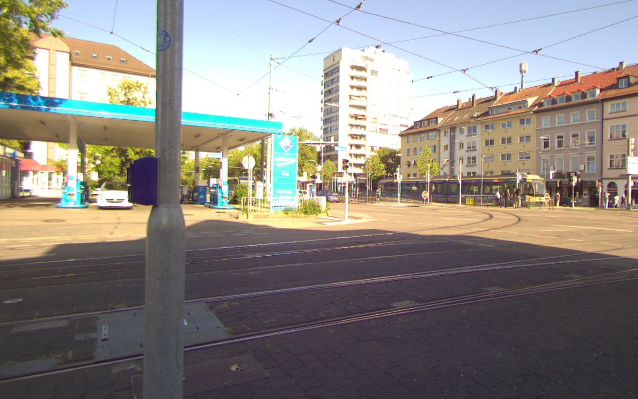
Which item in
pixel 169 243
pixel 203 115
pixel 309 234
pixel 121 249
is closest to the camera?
pixel 121 249

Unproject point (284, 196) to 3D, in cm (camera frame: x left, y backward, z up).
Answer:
(171, -1994, 16)

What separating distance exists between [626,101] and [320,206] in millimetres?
51267

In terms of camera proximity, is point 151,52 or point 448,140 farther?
point 448,140

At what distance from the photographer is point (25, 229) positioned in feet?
42.9

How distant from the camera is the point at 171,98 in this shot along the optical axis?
1.74 meters

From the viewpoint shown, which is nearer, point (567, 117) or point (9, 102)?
point (9, 102)

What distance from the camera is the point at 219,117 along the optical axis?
73.9ft

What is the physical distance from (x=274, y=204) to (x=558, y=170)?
53.9 m

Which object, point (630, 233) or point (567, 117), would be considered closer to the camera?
point (630, 233)

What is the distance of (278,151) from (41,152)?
43.3 meters

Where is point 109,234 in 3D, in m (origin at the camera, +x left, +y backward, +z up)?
(6.28, -12.24, -1.01)

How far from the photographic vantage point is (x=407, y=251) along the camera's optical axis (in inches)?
335

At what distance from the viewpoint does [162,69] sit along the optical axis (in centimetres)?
160

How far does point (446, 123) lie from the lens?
7689 cm

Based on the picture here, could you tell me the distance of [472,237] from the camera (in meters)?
11.0

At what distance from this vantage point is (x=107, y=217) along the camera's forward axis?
1633 centimetres

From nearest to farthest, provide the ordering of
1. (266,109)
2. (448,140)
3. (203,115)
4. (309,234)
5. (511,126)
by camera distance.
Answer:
1. (309,234)
2. (203,115)
3. (266,109)
4. (511,126)
5. (448,140)

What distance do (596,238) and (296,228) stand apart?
9218 millimetres

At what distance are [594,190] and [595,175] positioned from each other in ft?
7.00

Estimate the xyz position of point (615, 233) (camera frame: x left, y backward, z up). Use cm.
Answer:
(-976, -1257, -106)

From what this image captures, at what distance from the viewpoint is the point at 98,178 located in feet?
162

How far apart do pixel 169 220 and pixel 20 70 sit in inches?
1708
